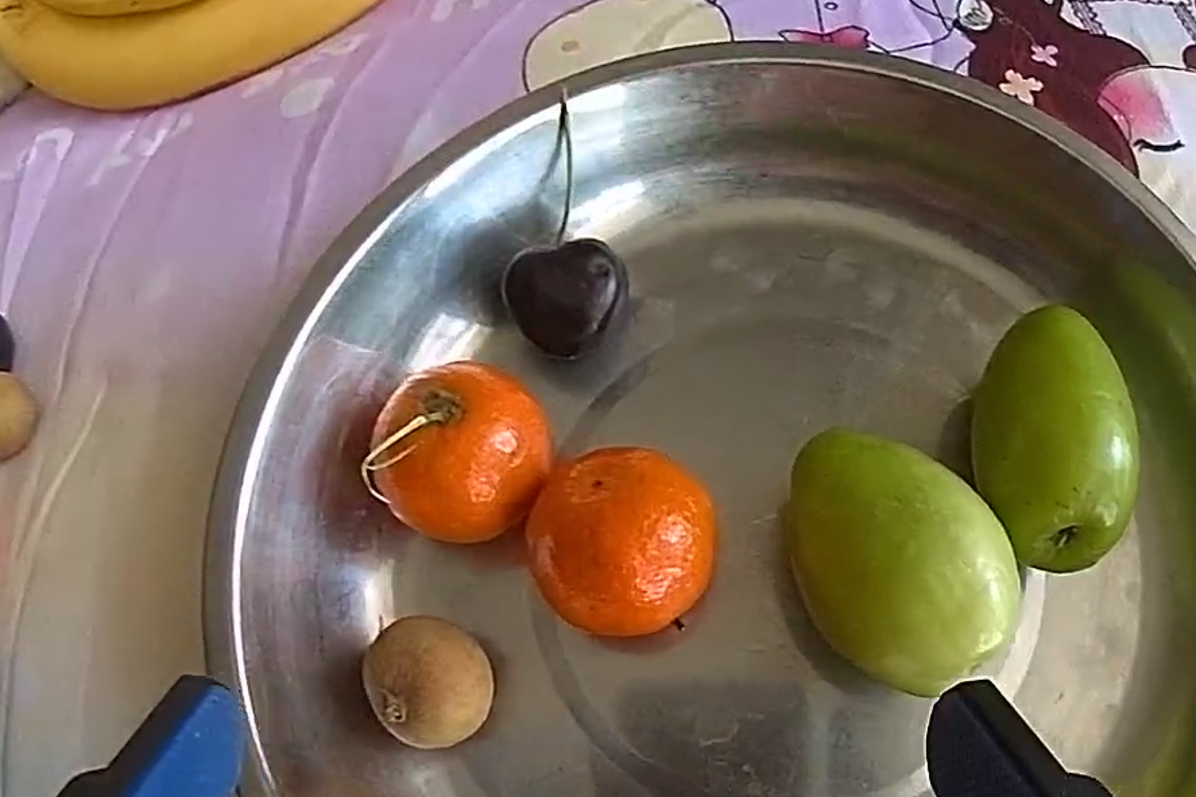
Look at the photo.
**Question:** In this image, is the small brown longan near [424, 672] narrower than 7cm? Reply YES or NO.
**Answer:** YES

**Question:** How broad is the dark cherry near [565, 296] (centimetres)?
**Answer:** approximately 2.8cm

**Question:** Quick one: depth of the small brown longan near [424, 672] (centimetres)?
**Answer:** approximately 15.2cm

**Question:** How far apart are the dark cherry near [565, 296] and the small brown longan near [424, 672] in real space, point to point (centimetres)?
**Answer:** approximately 8.6cm

